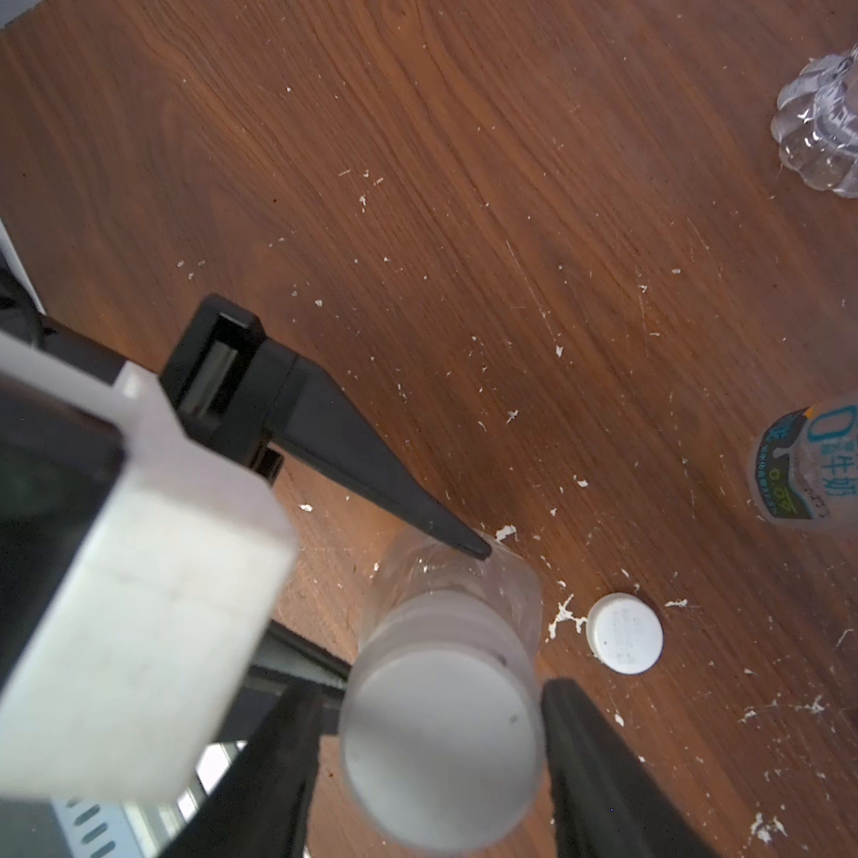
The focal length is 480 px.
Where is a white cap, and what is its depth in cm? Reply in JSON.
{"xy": [623, 627], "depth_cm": 27.8}
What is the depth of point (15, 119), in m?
0.368
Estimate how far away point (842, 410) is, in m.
0.221
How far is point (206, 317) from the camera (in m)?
0.125
